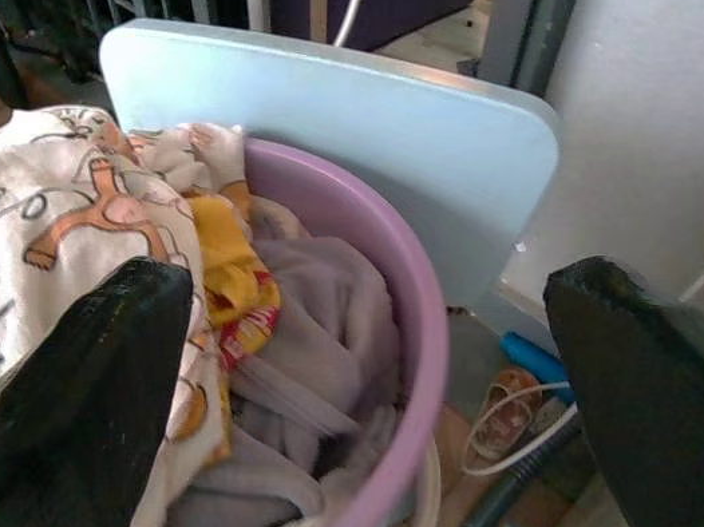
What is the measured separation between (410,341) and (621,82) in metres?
0.518

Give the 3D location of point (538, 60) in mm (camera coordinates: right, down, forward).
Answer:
(225, -245, 646)

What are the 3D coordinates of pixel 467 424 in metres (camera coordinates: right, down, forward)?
(0.186, 0.259, 0.879)

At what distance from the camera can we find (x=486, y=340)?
0.963 metres

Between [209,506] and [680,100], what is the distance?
65.7 centimetres

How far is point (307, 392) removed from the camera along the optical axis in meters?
0.256

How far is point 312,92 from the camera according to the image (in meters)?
0.373

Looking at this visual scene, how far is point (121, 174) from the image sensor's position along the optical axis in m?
0.267

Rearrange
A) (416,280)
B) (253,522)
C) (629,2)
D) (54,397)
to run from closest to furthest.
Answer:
1. (54,397)
2. (253,522)
3. (416,280)
4. (629,2)

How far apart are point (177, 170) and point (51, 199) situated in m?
0.087

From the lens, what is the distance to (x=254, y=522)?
0.686ft

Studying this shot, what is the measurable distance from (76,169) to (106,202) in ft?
0.123

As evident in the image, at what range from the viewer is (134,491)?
0.079 m

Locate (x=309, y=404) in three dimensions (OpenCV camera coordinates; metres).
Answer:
(-0.020, 0.066, 0.253)

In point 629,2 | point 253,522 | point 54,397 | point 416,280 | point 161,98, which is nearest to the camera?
point 54,397

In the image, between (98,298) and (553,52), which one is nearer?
(98,298)

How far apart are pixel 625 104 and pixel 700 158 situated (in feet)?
0.343

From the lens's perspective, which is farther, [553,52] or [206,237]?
[553,52]

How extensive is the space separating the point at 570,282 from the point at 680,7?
626 mm

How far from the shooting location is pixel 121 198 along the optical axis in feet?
0.805

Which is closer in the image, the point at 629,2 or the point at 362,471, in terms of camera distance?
the point at 362,471

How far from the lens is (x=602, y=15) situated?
2.022ft

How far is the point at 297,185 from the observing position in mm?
374
